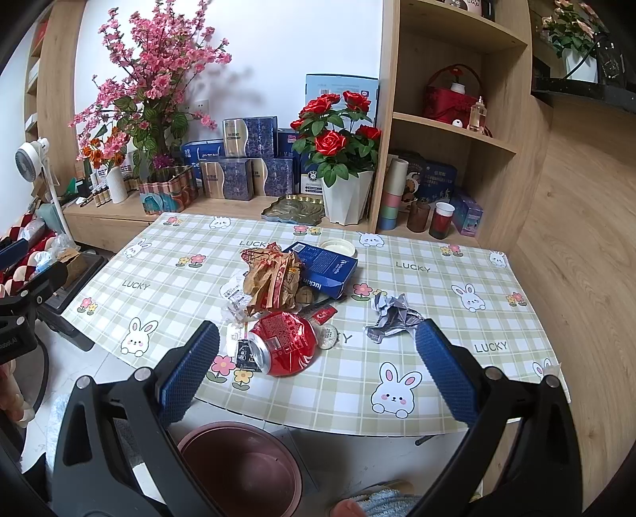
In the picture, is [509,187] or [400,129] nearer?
[509,187]

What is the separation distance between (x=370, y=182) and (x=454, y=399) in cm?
72.9

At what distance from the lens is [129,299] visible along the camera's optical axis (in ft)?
1.436

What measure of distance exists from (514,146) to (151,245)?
1135 millimetres

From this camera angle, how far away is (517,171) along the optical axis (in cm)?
53.4

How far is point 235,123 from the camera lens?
0.794 m

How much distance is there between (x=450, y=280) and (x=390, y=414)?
0.382 m

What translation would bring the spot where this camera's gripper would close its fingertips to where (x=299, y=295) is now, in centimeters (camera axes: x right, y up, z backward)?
(-3.7, -3.9, -32.3)

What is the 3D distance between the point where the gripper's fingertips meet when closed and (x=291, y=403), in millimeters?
260

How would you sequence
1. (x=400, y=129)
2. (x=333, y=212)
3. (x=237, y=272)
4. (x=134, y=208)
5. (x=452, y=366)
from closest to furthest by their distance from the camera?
(x=452, y=366)
(x=237, y=272)
(x=333, y=212)
(x=400, y=129)
(x=134, y=208)

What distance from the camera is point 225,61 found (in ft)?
2.099

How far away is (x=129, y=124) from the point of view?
696 millimetres

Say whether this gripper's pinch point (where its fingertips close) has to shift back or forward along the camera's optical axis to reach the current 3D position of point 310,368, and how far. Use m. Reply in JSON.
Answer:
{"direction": "forward", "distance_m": 0.234}

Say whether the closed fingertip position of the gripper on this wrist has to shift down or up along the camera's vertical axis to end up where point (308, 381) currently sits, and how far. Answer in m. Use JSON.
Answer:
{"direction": "down", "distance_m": 0.159}

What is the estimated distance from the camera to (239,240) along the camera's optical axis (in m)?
0.654

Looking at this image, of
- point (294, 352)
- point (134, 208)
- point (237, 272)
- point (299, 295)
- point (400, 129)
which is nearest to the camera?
point (294, 352)

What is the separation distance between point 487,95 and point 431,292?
78.0cm

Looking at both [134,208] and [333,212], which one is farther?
[134,208]

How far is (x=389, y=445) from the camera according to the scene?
0.606 metres

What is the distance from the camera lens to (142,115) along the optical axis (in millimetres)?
745

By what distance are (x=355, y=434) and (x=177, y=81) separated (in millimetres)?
1339

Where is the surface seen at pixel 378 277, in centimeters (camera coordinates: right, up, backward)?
(13.8, -5.3, -55.3)

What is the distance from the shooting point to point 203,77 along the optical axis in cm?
83.3

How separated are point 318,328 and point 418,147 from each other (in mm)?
833

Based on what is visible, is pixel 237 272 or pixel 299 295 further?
pixel 237 272

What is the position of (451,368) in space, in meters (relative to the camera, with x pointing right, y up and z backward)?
(0.051, -0.044, -0.077)

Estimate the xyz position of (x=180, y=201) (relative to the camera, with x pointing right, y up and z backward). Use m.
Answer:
(-0.552, 0.214, -0.855)
